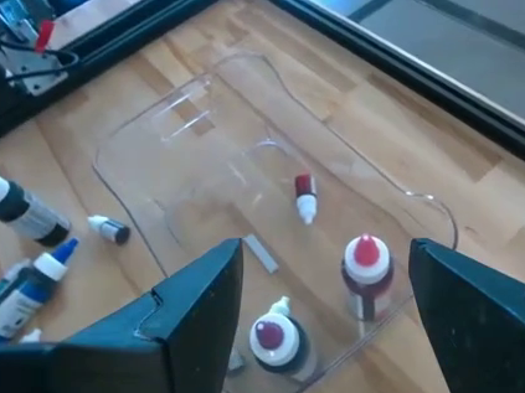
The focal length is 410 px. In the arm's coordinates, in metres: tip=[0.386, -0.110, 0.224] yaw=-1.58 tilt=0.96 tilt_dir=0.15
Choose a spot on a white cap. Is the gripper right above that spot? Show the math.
White cap: at (366, 274)
Spot straight below the gripper: (380, 387)
Error right in the image ≈ 0.002 m
Error up in the image ≈ 0.047 m
Image right, in the arm's axes = (cos(yaw), sin(yaw)) = (cos(-1.58), sin(-1.58)) = (-0.009, -1.000)
Image up, in the arm's axes = (-sin(yaw), cos(yaw)) = (1.000, -0.009)
Move = error right × image right + error up × image up = 0.002 × (-0.009, -1.000) + 0.047 × (1.000, -0.009) = (0.047, -0.002) m
Target = tip + move = (0.386, -0.110) + (0.047, -0.002) = (0.433, -0.112) m
Length of the move = √(0.047² + (-0.002)²) = 0.047 m
Lined up (within 0.02 m)? 0.047 ≥ 0.02, so no
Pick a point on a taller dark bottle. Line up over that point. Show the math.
Taller dark bottle: at (5, 200)
Spot straight below the gripper: (380, 387)
Error right in the image ≈ -0.299 m
Error up in the image ≈ 0.139 m
Image right, in the arm's axes = (cos(yaw), sin(yaw)) = (cos(-1.58), sin(-1.58)) = (-0.009, -1.000)
Image up, in the arm's axes = (-sin(yaw), cos(yaw)) = (1.000, -0.009)
Move = error right × image right + error up × image up = -0.299 × (-0.009, -1.000) + 0.139 × (1.000, -0.009) = (0.142, 0.298) m
Target = tip + move = (0.386, -0.110) + (0.142, 0.298) = (0.528, 0.188) m
Length of the move = √(0.142² + 0.298²) = 0.330 m
Lined up to begin with (within 0.02 m)? 0.330 ≥ 0.02, so no
